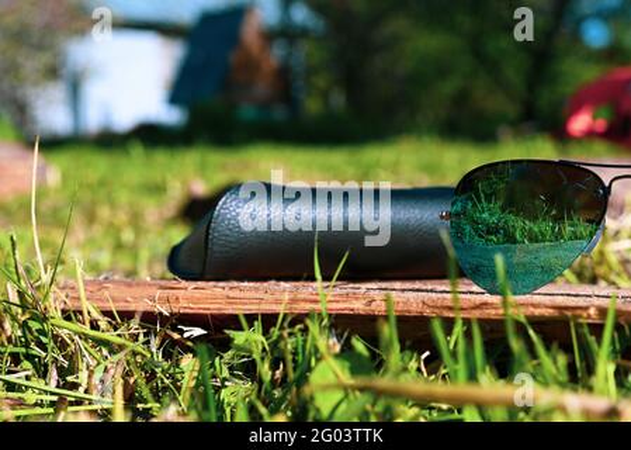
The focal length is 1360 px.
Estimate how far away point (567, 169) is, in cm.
57.7
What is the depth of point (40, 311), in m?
0.544
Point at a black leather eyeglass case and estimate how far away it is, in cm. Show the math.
Position in the image: (332, 242)
Endpoints: (172, 251), (447, 225)
Size in the image = √((447 − 172)² + (251 − 225)²) = 276 px
True size ≈ 12.5 cm
Depth = focal length × true size / size in the image = 1360 × 12.5 / 276 = 61.6 cm
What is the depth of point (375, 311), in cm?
52.2
